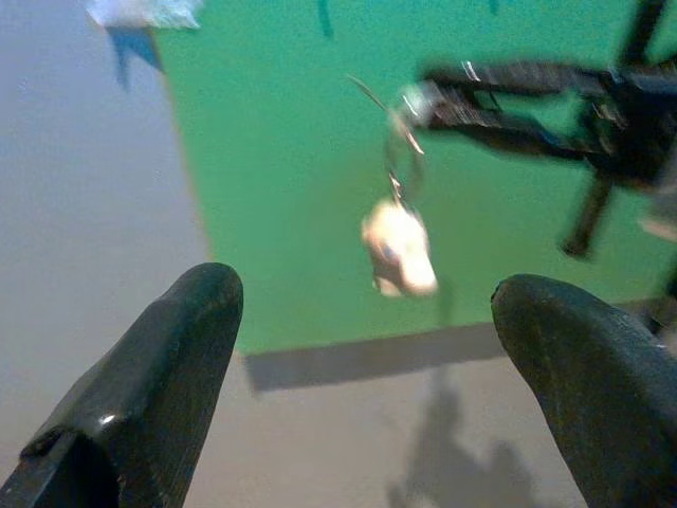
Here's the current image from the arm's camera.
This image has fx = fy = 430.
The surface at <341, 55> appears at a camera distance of 27.3 cm.
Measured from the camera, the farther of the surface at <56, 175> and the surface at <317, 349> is the surface at <317, 349>.
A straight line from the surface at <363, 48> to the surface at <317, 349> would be 26.0 cm long.
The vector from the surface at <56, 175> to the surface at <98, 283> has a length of 9.1 cm.
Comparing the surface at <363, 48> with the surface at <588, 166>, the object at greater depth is the surface at <363, 48>.
